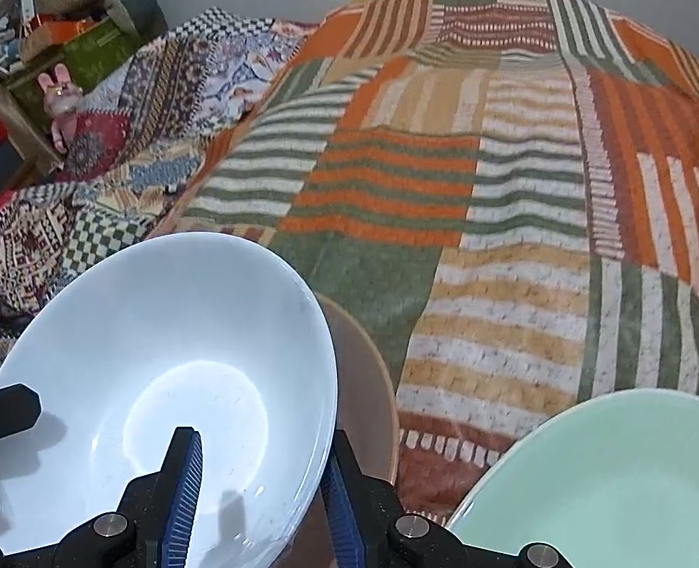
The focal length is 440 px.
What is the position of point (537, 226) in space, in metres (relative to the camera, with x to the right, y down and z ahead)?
(0.105, -0.033, 0.228)

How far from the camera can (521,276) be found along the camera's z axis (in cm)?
21.0

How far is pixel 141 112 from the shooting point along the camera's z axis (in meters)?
0.790

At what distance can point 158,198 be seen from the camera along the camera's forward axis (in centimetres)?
58.6

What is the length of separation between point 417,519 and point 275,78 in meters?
0.703

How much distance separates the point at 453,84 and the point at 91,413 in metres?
0.368

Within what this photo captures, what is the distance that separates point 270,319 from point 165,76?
853 millimetres

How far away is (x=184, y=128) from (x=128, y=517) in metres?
0.818

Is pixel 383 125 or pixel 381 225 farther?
pixel 383 125

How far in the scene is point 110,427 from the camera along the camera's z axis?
0.523 ft

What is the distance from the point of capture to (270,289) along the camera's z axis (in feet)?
0.488

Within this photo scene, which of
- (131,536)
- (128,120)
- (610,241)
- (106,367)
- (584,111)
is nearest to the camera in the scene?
(131,536)

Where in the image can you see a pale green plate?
(625, 506)

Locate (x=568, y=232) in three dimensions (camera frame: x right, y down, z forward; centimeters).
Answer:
(12.1, -3.0, 21.9)

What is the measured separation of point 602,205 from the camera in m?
0.227

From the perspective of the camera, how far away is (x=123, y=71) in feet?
2.570

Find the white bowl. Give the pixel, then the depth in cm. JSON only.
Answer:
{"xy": [154, 363], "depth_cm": 17.1}

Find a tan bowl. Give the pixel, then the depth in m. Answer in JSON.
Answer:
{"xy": [368, 392], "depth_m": 0.160}

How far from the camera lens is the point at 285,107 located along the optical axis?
1.299 ft
